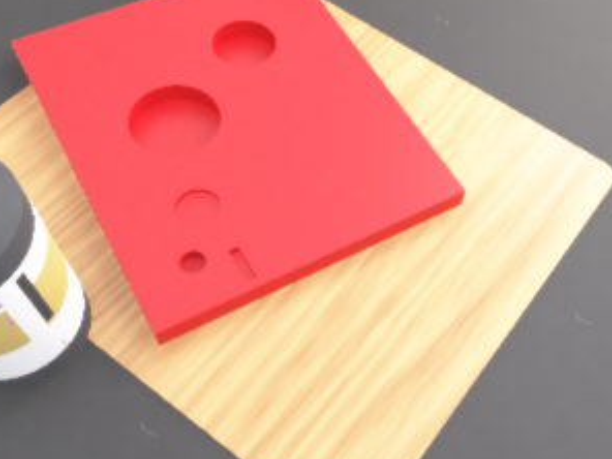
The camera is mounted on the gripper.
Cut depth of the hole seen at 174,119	1.2 centimetres
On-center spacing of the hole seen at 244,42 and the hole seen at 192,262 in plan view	15.7 centimetres
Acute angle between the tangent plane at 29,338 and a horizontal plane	90°
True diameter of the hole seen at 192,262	1.4 centimetres
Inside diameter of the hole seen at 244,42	4.0 centimetres
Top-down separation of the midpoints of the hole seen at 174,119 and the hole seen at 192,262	9.6 centimetres
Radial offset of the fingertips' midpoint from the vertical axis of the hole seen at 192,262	17.8 centimetres
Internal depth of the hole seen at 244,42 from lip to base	1.3 centimetres
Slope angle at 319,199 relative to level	0°
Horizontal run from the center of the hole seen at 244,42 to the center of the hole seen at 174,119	7.2 centimetres
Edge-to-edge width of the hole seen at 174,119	5.3 centimetres
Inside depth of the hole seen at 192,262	0.7 centimetres
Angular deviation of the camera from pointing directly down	32°
